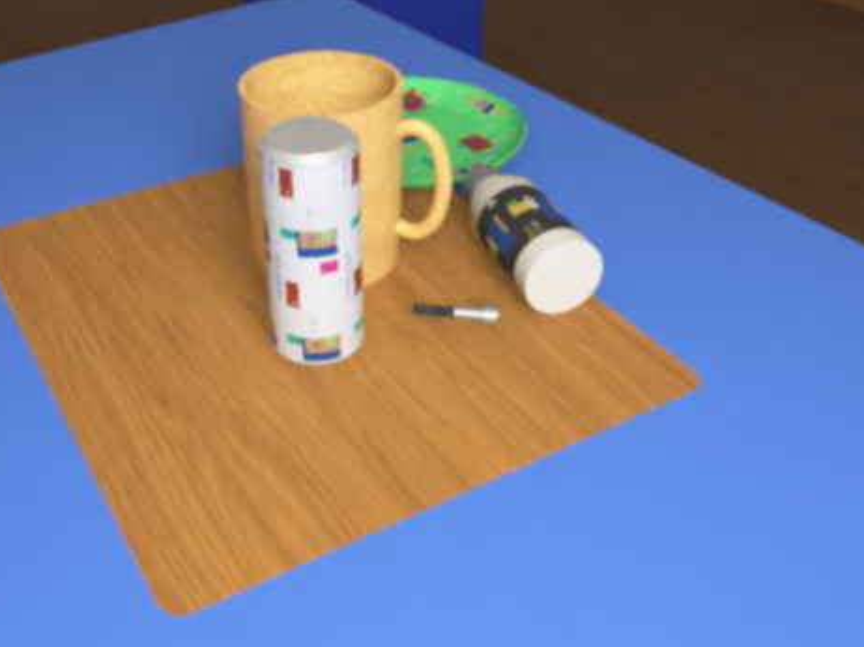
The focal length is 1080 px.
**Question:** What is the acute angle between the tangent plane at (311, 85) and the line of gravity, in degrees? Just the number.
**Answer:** 0

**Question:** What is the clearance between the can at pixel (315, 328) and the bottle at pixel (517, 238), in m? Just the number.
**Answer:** 0.094

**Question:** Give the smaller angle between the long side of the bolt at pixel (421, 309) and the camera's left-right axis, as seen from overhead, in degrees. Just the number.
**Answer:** 6

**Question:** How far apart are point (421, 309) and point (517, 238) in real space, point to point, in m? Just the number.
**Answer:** 0.071

